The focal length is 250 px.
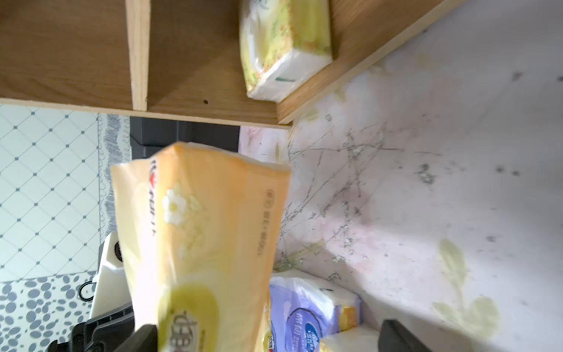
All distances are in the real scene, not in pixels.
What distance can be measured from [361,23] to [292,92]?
96mm

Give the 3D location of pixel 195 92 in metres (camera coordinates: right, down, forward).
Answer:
(-0.090, -0.080, 0.262)

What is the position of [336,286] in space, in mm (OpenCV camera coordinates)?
(50, 97, 235)

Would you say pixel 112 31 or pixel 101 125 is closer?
pixel 112 31

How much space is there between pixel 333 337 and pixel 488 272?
0.360 feet

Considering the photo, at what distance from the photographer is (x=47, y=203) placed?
51.1cm

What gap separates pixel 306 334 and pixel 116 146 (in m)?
0.575

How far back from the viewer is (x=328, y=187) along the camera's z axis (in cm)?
25.8

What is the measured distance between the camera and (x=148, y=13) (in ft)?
0.420

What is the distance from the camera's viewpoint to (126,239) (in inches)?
4.46

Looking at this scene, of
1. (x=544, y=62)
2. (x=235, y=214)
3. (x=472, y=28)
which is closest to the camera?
(x=235, y=214)

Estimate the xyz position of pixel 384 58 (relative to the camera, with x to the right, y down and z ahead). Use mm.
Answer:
(78, -83, 203)

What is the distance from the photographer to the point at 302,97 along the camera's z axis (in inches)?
10.35

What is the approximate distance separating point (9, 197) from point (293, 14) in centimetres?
64.6

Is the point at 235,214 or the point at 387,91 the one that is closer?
the point at 235,214

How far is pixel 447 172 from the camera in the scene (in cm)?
16.2

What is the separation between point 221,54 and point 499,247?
28.1 centimetres

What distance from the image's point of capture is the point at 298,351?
0.222 metres

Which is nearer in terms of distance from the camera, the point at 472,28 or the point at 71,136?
the point at 472,28

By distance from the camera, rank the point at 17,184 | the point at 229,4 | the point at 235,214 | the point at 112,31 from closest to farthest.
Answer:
the point at 235,214
the point at 112,31
the point at 229,4
the point at 17,184

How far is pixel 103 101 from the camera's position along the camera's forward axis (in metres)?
0.220

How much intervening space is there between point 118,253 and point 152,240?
175 mm

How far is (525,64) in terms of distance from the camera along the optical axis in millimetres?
133
